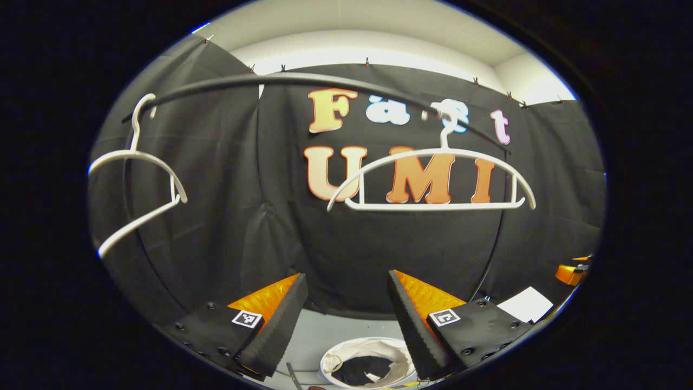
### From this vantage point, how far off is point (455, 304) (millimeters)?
Point (455, 304) lies at roughly 73 millimetres from the camera.

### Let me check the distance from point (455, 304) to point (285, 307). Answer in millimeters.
The distance of point (455, 304) from point (285, 307) is about 111 millimetres.

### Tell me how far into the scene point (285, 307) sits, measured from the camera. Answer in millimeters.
The photo places point (285, 307) at a depth of 87 millimetres.

